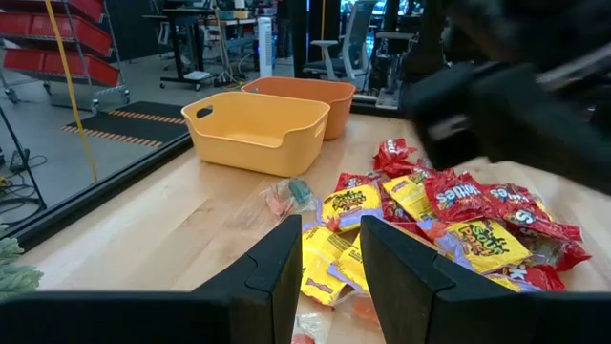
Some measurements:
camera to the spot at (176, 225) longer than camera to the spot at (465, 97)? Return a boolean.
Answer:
True
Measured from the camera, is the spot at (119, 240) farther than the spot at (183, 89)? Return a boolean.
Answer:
False
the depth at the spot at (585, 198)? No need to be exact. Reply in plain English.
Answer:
Close to 42 cm.
